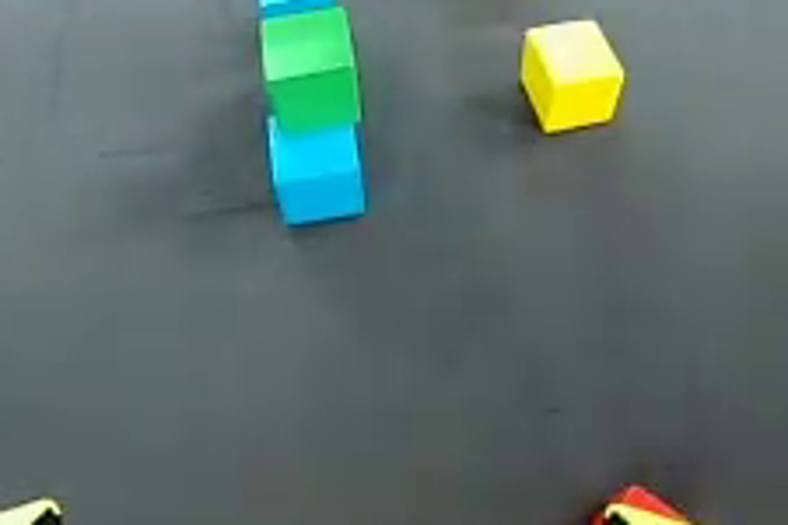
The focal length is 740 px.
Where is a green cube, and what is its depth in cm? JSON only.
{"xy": [313, 92], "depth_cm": 24.2}
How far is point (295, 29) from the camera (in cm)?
24.6
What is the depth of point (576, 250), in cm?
25.9
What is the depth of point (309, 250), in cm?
27.2
